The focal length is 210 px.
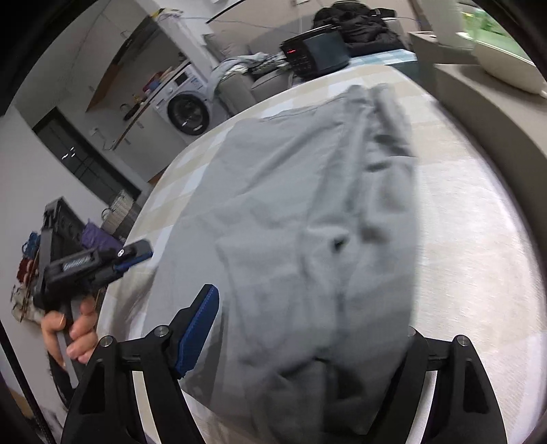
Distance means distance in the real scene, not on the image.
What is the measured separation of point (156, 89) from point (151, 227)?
88.14 inches

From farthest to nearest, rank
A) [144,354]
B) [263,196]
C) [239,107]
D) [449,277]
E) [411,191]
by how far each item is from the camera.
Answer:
1. [239,107]
2. [263,196]
3. [411,191]
4. [449,277]
5. [144,354]

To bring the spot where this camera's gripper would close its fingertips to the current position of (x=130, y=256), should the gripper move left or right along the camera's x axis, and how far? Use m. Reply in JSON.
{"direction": "left", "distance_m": 0.205}

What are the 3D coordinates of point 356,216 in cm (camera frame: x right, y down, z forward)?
(5.5, -1.4, 14.7)

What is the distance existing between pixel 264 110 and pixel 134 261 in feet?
1.35

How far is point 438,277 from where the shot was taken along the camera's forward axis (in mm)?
107

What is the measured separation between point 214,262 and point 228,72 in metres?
1.78

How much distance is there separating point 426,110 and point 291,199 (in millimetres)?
222

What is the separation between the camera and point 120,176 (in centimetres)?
246.5

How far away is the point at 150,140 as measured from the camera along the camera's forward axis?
2.19 metres

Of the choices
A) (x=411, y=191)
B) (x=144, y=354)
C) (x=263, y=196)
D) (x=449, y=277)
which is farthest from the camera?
(x=263, y=196)

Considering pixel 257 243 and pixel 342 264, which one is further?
pixel 257 243

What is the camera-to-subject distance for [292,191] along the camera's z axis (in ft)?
0.63

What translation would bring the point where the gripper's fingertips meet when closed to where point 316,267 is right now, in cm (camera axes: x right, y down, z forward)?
(2.1, -1.5, 0.7)

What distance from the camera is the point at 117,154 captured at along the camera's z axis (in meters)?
2.35

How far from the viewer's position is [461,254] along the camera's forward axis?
0.342 feet

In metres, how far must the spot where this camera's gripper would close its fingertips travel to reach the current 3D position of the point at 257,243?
0.06

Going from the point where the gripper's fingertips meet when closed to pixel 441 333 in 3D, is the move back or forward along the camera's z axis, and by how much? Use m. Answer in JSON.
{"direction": "back", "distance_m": 0.041}

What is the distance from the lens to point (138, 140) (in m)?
2.17

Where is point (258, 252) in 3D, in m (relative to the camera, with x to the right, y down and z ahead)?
(-0.019, 0.014, 0.170)

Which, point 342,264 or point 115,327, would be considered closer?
point 342,264

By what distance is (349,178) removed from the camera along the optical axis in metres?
0.16

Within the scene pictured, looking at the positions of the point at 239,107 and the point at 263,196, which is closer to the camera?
the point at 263,196

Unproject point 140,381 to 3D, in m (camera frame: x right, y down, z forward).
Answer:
(-0.185, 0.191, 0.176)

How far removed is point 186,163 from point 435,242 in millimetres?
538

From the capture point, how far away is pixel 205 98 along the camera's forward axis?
5.272 ft

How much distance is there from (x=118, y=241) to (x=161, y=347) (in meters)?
2.08
